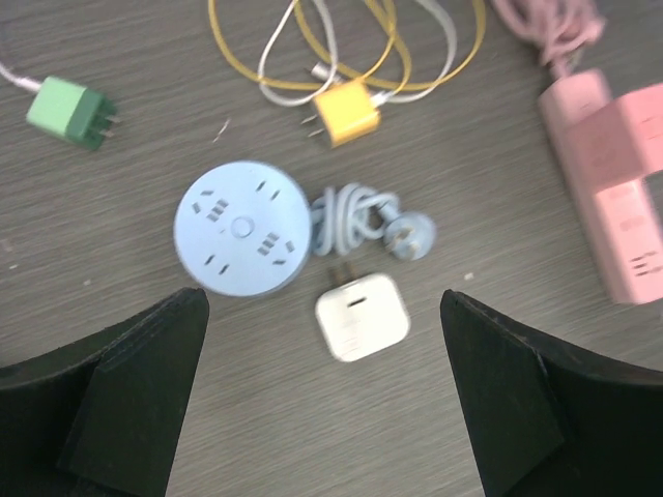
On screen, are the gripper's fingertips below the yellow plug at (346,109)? Yes.
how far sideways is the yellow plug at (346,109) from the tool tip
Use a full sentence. The lateral move that lines the hand up with the yellow plug at (346,109) is 0.6 in to the right.
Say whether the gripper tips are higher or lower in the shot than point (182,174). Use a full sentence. The gripper tips are lower in the shot.
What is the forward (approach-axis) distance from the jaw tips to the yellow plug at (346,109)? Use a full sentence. Along the tool axis, the yellow plug at (346,109) sits beyond the tool tip by 8.3 in.
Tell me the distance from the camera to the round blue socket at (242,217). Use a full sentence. In this image, the depth of the round blue socket at (242,217) is roughly 11.7 in.
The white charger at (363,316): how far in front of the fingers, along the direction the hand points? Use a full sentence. Moving straight along its axis, the tool tip reaches the level of the white charger at (363,316) after 3.1 in.
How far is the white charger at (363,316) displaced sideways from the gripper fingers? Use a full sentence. The lateral move that lines the hand up with the white charger at (363,316) is 1.1 in to the right.
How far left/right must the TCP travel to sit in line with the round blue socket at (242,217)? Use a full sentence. Measured sideways from the fingers, the position of the round blue socket at (242,217) is 2.4 in to the left.
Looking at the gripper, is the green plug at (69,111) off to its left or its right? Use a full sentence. From the hand's current position, the green plug at (69,111) is to the left.
